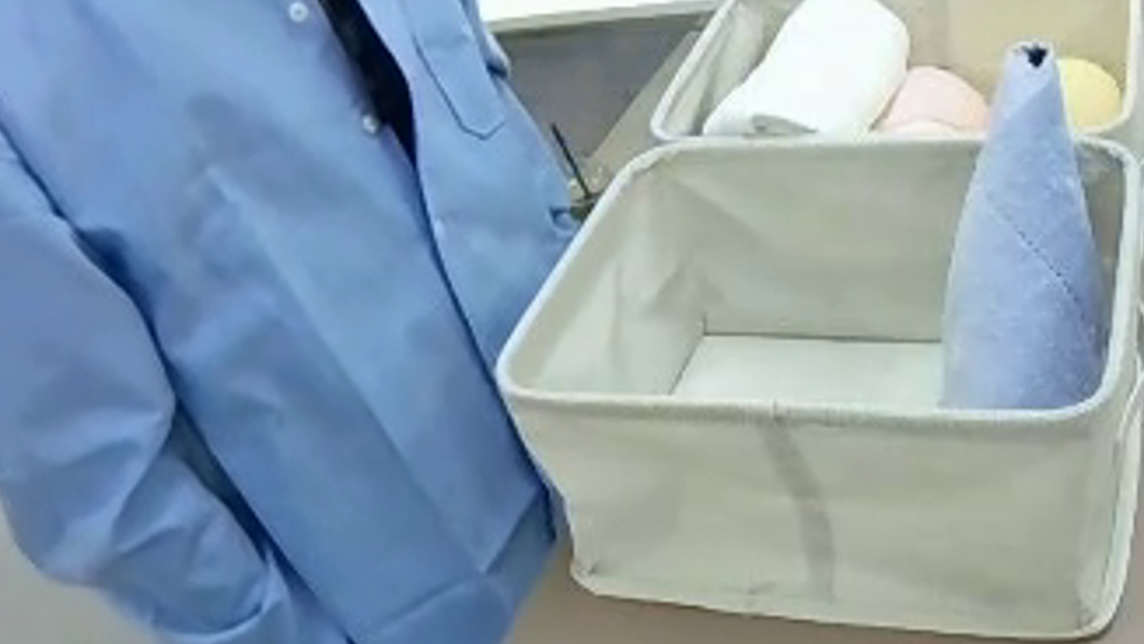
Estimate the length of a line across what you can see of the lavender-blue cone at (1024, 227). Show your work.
Real span: about 6.4 cm
Opposite edges: (960, 227), (1093, 227)
Span in the image = 1093 - 960 = 133 px
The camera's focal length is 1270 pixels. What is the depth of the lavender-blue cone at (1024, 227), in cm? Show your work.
Depth = focal length * real span / span in the image = 1270 * 6.4 / 133 = 61.1 cm
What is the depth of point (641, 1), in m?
1.338
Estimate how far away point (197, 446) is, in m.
0.561
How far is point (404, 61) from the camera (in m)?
0.568
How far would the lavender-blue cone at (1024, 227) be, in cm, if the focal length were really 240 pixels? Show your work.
Depth = focal length * real span / span in the image = 240 * 6.4 / 133 = 11.5 cm
